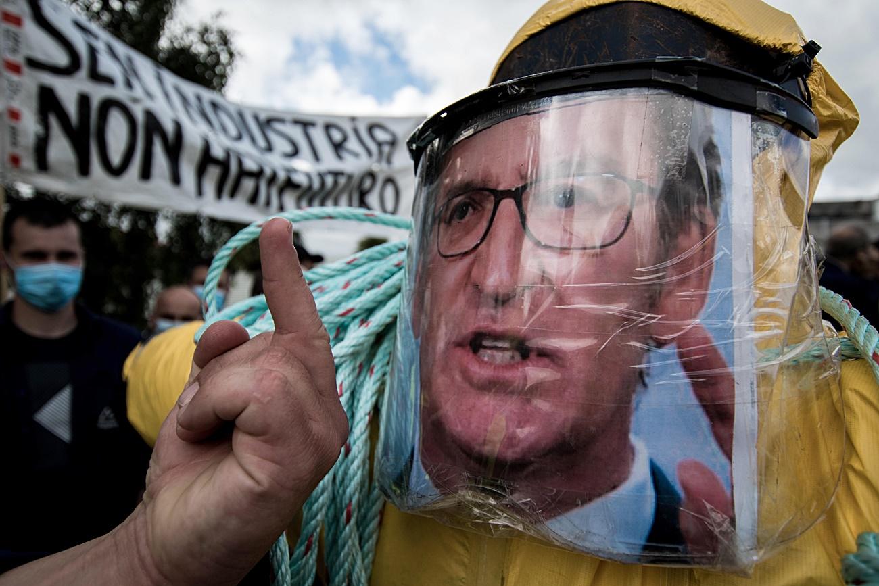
### Judging by the image, how wide do you think the face shield hinge at column 797, row 71 is?
Maybe 1.7cm.

### The face shield hinge at column 797, row 71 and the clear face shield at column 606, row 326: which is further from the camera?
Probably the face shield hinge.

